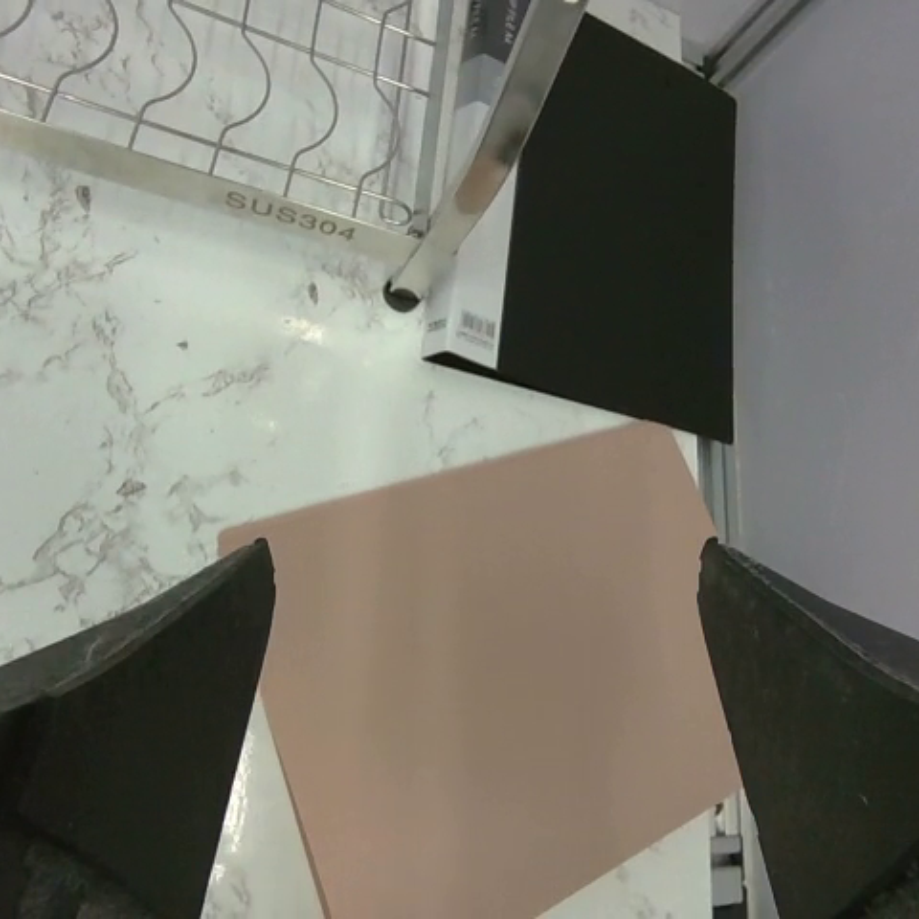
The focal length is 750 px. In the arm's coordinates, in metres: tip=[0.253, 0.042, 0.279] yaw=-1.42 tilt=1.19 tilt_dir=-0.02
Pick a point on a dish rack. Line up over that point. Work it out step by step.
Dish rack: at (295, 115)
Where the gripper would land: (290, 641)
Error right in the image: about -0.020 m
Error up in the image: about 0.314 m
Image right, in the arm's axes = (cos(yaw), sin(yaw)) = (cos(-1.42), sin(-1.42)) = (0.150, -0.989)
Image up, in the arm's axes = (-sin(yaw), cos(yaw)) = (0.989, 0.150)
Move = error right * image right + error up * image up = -0.020 * (0.150, -0.989) + 0.314 * (0.989, 0.150) = (0.308, 0.067) m
Target = tip + move = (0.253, 0.042) + (0.308, 0.067) = (0.561, 0.109) m
Distance to move = sqrt(0.308^2 + 0.067^2) = 0.315 m
Already lined up (within 0.02 m)? 0.315 >= 0.02, so no
